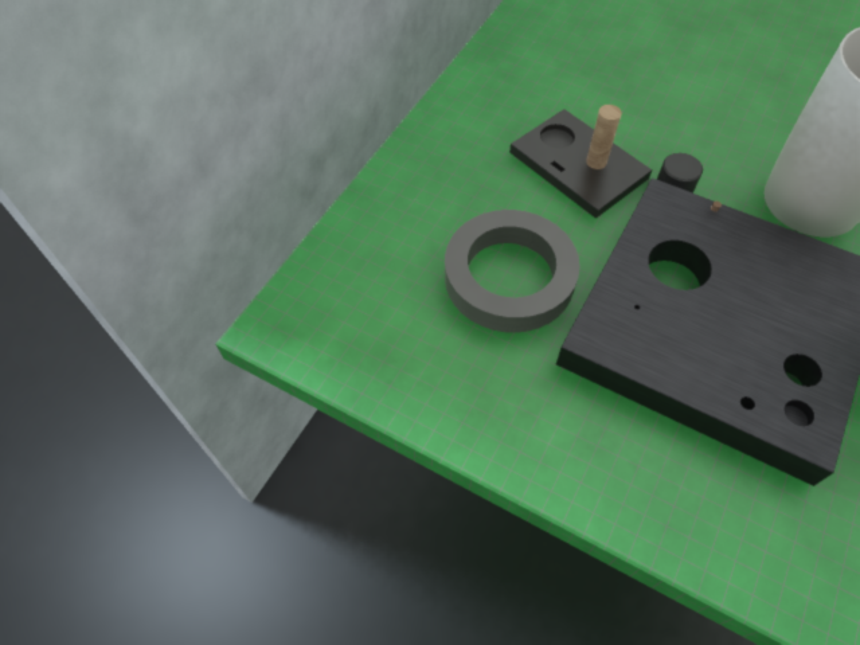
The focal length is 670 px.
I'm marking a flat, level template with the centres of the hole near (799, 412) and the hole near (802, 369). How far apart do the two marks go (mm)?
37
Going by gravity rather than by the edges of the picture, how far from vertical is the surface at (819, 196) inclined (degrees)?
3
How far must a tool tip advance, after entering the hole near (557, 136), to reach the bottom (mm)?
7
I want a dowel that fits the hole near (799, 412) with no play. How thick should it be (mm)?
21
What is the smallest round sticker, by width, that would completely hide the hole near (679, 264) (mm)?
52
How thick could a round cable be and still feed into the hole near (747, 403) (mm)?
11
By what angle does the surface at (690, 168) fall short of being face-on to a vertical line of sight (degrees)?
0
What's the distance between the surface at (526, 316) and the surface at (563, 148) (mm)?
210
